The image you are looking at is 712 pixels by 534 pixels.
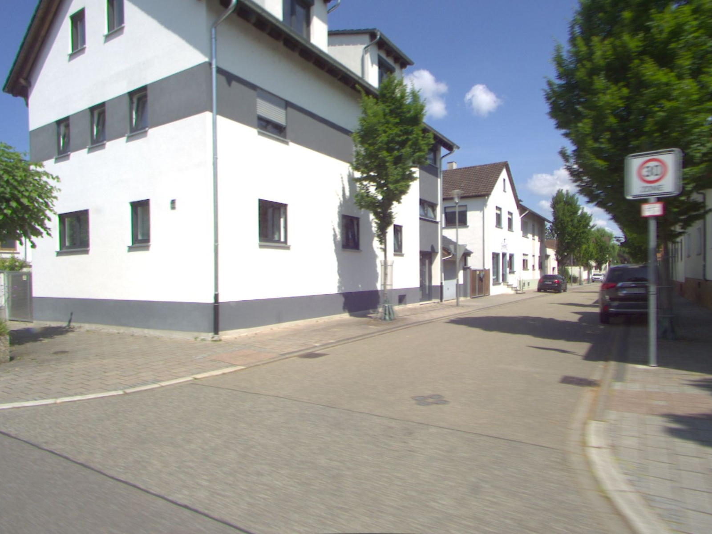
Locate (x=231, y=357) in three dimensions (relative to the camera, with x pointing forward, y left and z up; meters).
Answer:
(8.36, 2.37, -1.66)

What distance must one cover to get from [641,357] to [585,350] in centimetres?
108

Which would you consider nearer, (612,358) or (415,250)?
(612,358)

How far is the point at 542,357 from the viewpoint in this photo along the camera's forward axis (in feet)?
25.4

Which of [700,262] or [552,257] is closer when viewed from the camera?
[700,262]

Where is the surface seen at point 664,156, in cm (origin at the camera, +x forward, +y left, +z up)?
(807, -579, 199)

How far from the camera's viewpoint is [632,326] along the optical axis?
1176cm

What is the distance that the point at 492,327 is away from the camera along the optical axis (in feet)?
38.5

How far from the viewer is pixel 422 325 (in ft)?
43.0

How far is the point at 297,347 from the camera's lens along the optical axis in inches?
372

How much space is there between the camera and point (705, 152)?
7.58 m

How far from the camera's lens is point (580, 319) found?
13.9 metres

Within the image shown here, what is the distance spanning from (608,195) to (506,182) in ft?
82.9

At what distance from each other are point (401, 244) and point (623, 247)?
21264mm

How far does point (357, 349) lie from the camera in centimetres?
926

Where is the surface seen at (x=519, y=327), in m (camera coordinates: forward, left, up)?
(11.67, -4.43, -1.56)

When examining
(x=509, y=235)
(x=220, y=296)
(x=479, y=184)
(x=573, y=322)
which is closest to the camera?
(x=220, y=296)

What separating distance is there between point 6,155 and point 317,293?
26.2 ft

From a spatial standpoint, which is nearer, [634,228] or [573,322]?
[634,228]

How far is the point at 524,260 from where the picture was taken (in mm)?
38558

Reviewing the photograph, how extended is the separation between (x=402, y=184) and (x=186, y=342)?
6.91 m

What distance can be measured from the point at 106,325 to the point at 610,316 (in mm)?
14455

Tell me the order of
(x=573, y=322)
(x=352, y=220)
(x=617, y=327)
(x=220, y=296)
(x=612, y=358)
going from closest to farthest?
(x=612, y=358) → (x=220, y=296) → (x=617, y=327) → (x=573, y=322) → (x=352, y=220)
